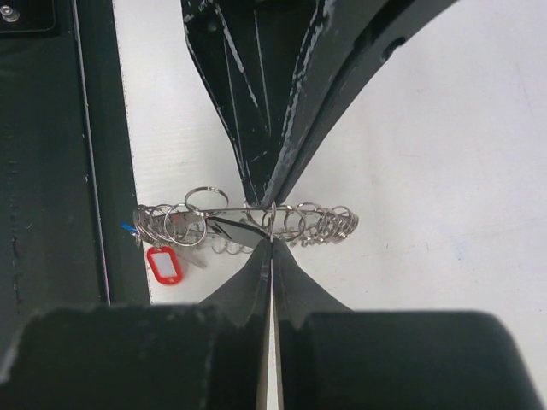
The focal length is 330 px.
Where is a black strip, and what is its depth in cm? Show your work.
Pixel: (114, 181)
Endpoints: (93, 153), (129, 149)
Apparent size = √((129 - 93)² + (153 - 149)²) = 36 px
Actual size ≈ 3.1 cm
Distance from the camera = focal length × actual size / apparent size = 330 × 3.1 / 36 = 28.4 cm
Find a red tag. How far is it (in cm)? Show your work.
Pixel: (162, 260)
Endpoints: (152, 270), (177, 260)
Apparent size = √((177 - 152)² + (270 - 260)²) = 27 px
Actual size ≈ 2.2 cm
Distance from the camera = focal length × actual size / apparent size = 330 × 2.2 / 27 = 26.9 cm
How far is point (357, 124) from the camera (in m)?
0.34
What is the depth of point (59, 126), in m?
0.29
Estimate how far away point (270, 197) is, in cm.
14.1
